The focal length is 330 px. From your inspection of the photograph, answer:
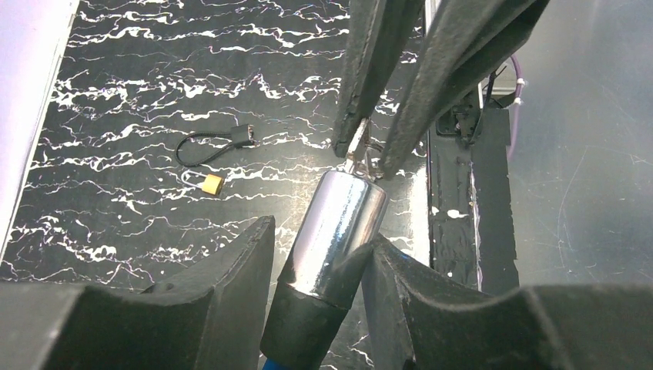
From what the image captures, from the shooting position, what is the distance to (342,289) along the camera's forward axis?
98mm

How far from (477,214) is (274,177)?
1.054 feet

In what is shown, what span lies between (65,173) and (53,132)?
91 millimetres

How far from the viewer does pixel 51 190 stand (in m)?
0.582

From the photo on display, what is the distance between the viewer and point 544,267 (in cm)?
47.4

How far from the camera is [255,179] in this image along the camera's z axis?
55.1 cm

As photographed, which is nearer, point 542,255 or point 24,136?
point 542,255

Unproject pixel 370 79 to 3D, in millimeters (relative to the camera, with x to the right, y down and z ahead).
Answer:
(16, -36, 109)

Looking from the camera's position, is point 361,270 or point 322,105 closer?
point 361,270

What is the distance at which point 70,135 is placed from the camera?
1.996 feet

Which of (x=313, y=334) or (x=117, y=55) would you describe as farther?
(x=117, y=55)

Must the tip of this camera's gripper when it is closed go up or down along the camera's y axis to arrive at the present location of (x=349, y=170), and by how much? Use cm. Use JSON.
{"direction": "up", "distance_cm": 2.3}

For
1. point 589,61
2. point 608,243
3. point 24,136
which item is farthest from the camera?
point 24,136

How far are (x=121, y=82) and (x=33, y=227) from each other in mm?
298

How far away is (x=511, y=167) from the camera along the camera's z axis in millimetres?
518

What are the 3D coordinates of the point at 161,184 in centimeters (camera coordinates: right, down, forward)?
(-27.1, -0.6, 56.4)

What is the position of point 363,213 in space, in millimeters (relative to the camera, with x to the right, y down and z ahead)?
(13, 8, 102)

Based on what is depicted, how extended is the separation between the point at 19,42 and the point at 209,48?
0.341 meters

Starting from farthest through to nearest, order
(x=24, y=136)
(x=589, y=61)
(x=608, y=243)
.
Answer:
(x=24, y=136) > (x=589, y=61) > (x=608, y=243)

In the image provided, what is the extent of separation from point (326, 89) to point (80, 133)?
45.9 cm

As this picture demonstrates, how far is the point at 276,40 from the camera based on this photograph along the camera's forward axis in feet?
2.046

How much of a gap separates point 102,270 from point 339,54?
545 millimetres

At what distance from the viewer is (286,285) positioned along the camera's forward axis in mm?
98

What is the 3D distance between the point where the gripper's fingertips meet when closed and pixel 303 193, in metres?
0.389

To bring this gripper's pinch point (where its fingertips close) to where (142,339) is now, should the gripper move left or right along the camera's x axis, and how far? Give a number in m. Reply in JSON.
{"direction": "left", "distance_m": 0.024}

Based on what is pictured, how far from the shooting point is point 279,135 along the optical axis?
569 mm

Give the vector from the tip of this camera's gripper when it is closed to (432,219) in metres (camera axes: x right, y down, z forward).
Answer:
(0.174, 0.030, 0.361)
